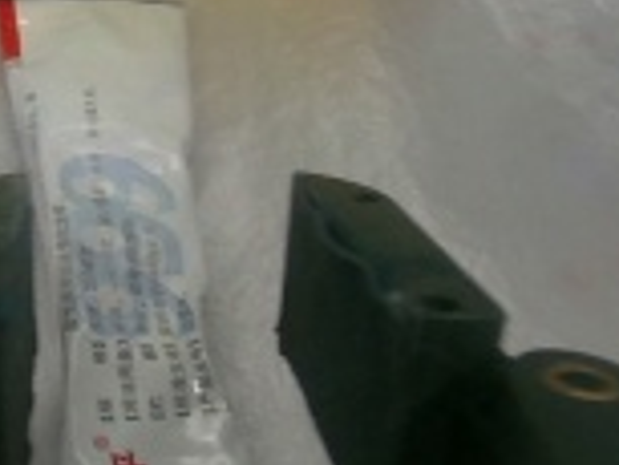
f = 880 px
Q: What depth would a depth sensor at the camera report for pixel [107, 264] (centimetres)? Number only.
A: 10.7
Q: what's the real distance pixel [426, 349] to pixel [293, 95]
(in centimetres) Number only.
A: 8.0
Q: depth from camera for pixel [155, 212]
(in centimetres) Number only.
A: 12.2
Q: Estimate depth: pixel [426, 349]. (in centimetres) Number only.
A: 8.1
Q: the depth at pixel [50, 111] (centimetres)? Number only.
A: 12.9
